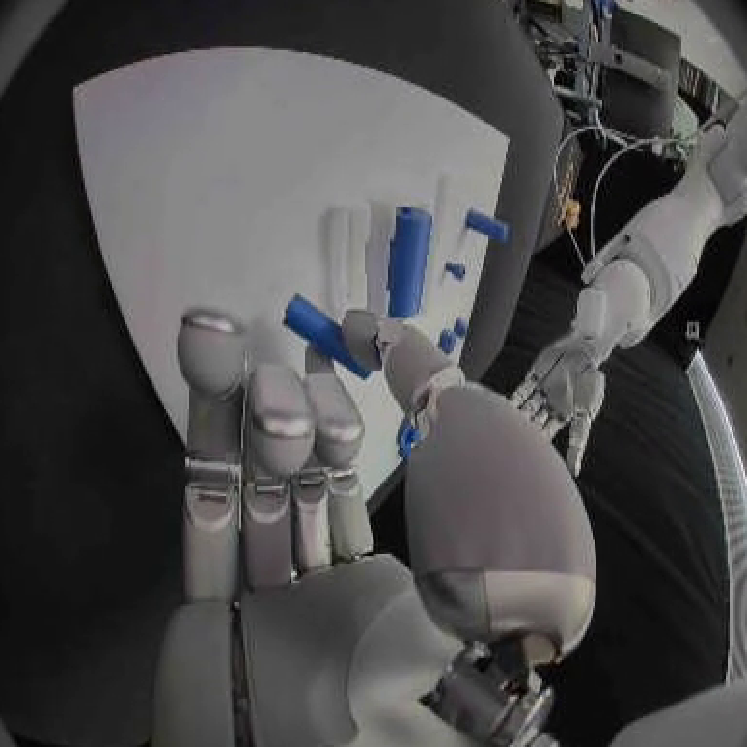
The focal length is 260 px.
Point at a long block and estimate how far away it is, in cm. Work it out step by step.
Pixel: (410, 261)
Edge pixels: (388, 260), (425, 264)
Span in pixels = √((425 - 388)² + (264 - 260)²) = 37 px
Physical span ≈ 2.5 cm
Distance from the camera = focal length × physical span / span in pixels = 260 × 2.5 / 37 = 17.6 cm
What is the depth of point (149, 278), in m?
0.080
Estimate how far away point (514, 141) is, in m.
0.247
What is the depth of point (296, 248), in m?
0.128
